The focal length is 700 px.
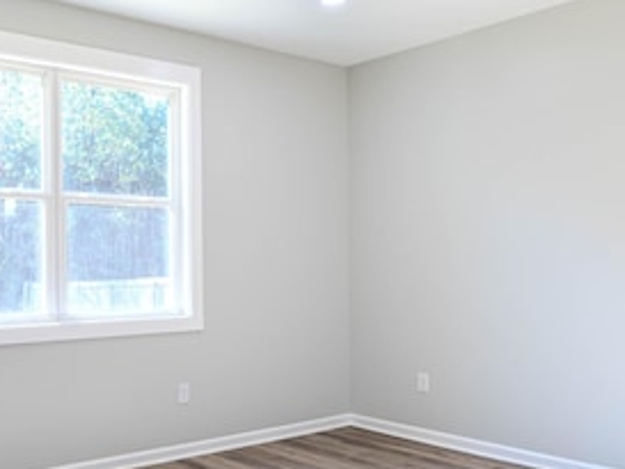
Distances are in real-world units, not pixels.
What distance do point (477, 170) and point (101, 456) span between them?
2.93 metres

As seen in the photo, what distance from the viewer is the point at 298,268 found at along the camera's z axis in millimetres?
5076

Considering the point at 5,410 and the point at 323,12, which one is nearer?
the point at 5,410

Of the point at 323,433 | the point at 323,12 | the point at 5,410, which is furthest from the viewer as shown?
the point at 323,433

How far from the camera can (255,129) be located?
483 centimetres

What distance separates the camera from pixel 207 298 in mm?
4477

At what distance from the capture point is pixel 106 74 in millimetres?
4011

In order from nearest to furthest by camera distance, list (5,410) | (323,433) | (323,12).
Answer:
(5,410)
(323,12)
(323,433)

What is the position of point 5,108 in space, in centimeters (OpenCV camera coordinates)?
(-167, -69, 360)

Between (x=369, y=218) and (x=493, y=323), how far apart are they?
3.88ft

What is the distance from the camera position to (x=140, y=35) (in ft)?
13.7

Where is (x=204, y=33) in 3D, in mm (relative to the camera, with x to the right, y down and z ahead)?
(-709, -1281, 4486)

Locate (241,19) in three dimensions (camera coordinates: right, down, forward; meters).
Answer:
(-0.45, -1.28, 4.27)

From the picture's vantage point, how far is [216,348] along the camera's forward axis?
4.51 m

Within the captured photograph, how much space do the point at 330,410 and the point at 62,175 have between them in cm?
267

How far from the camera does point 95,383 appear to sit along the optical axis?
3847 mm

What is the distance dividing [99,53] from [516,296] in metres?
2.89

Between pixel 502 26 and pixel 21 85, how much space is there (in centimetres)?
292

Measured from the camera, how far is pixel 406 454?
4.58 metres

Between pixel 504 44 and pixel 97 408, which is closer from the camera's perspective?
pixel 97 408

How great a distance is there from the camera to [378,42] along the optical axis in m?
4.93

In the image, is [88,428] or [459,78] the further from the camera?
[459,78]

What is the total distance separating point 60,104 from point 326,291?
239cm
